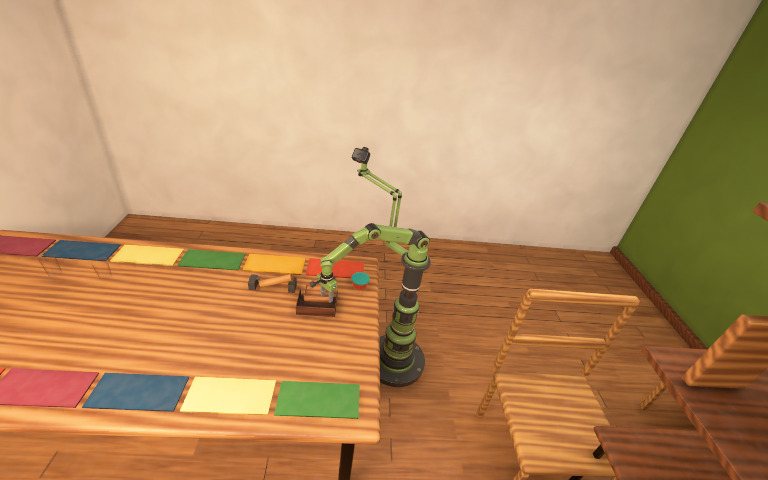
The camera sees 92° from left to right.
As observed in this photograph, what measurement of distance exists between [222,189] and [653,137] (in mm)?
4076

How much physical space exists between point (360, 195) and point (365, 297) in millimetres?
1816

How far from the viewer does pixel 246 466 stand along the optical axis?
6.662 feet

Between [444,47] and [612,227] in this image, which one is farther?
[612,227]

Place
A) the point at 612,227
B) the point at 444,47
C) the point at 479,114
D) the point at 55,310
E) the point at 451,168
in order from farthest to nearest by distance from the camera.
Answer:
the point at 612,227, the point at 451,168, the point at 479,114, the point at 444,47, the point at 55,310

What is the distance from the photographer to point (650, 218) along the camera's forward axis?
146.13 inches

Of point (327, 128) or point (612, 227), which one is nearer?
point (327, 128)

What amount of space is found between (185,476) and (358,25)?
313.3 centimetres

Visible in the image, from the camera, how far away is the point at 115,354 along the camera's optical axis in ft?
5.297

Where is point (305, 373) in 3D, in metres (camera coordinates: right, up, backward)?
(-0.345, -0.587, -1.642)

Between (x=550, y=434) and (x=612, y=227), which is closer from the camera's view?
(x=550, y=434)

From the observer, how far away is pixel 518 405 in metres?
1.977

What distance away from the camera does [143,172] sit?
3519 millimetres

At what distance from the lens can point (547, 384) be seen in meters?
2.105

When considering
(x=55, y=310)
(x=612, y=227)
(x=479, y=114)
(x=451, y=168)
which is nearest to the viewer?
(x=55, y=310)

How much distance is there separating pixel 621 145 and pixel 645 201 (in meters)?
0.741

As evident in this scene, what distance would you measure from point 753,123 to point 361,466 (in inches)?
144.79

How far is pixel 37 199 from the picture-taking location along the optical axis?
2.689m

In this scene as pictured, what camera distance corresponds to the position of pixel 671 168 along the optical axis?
3.509m

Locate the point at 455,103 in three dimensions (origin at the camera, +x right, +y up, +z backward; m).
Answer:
(0.614, 1.173, -3.209)

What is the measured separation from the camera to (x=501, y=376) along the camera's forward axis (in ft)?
6.935

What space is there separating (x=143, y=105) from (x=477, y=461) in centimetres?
368.4

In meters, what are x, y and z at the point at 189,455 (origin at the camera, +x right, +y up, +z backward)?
(-1.064, -1.179, -2.043)
